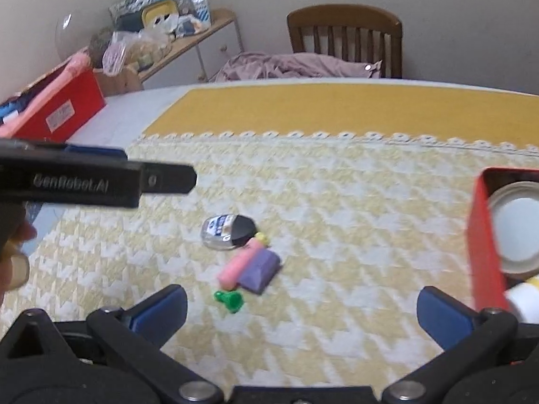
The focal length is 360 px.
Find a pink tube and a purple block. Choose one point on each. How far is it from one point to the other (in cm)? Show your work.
Pink tube: at (230, 273), depth ≈ 29.2 cm
Purple block: at (264, 264), depth ≈ 29.2 cm
Offset across the image ≈ 3.0 cm
Depth offset = 29.2 − 29.2 = 0.0 cm
Straight-line distance = √(offset across the image² + depth offset²) = √(3.0² + 0.0²) = 3.0 cm
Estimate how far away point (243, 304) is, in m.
0.282
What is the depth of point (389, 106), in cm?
49.2
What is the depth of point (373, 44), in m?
1.047
